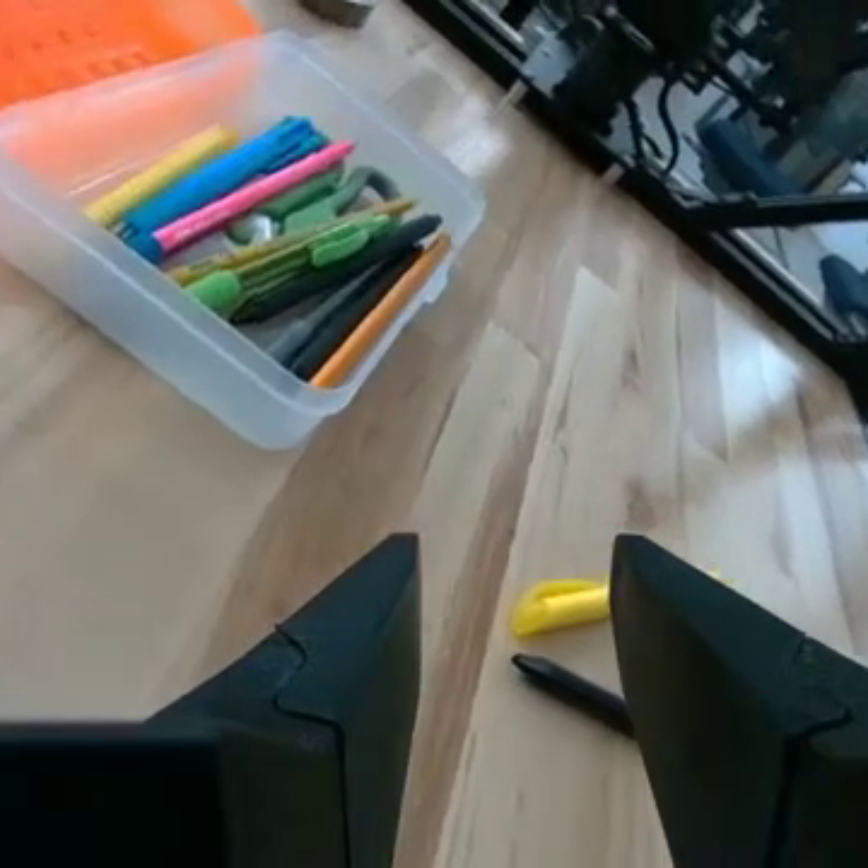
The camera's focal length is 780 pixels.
> Which side of the yellow marker at pixel 213,143 is the midpoint between the black pen at pixel 572,688 and the yellow marker at pixel 213,143, right or left?
right
> For someone looking through this camera's viewfinder, is the yellow marker at pixel 213,143 on their left or right?
left
> If a tool sits on the right side of the pink pencil at pixel 191,227 in the camera's view and pushes it sideways, will the pink pencil at pixel 191,227 move away from the gripper?
yes
